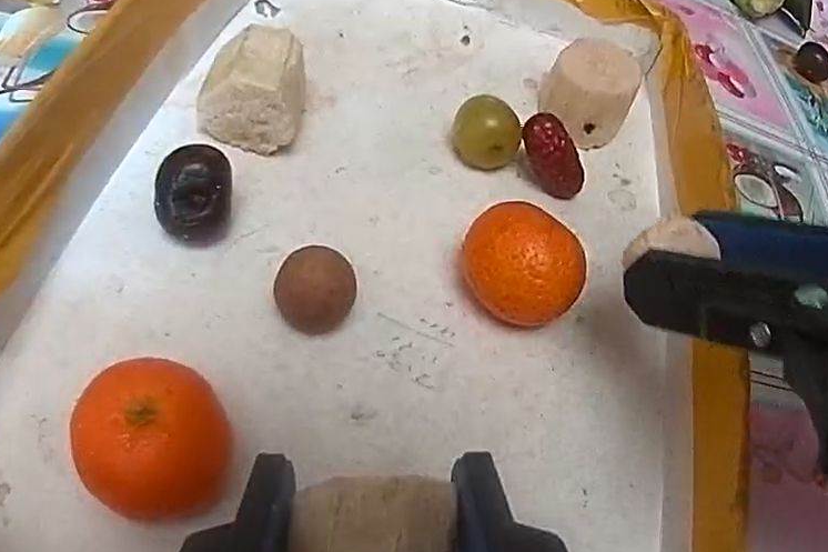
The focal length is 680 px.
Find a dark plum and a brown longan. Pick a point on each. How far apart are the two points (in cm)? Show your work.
Dark plum: at (193, 193), depth ≈ 17.6 cm
Brown longan: at (313, 290), depth ≈ 16.7 cm
Difference in the image plane ≈ 4.2 cm
Depth difference = 17.6 − 16.7 = 0.9 cm
Straight-line distance = √(difference in the image plane² + depth difference²) = √(4.2² + 0.9²) = 4.3 cm
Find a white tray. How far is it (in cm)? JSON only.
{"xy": [490, 411], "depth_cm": 17.8}
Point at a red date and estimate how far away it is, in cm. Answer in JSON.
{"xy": [552, 156], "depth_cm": 21.5}
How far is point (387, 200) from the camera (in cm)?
21.4
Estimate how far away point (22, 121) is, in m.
0.14
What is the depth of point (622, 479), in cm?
17.2
